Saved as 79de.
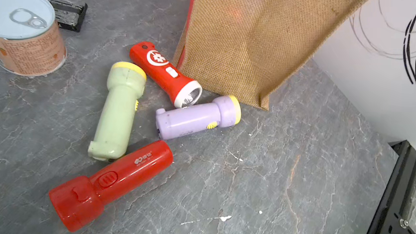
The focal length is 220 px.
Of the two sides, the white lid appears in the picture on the left.
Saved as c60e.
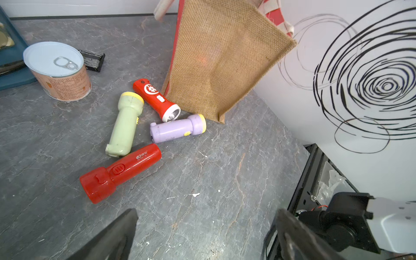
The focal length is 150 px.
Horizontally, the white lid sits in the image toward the left.
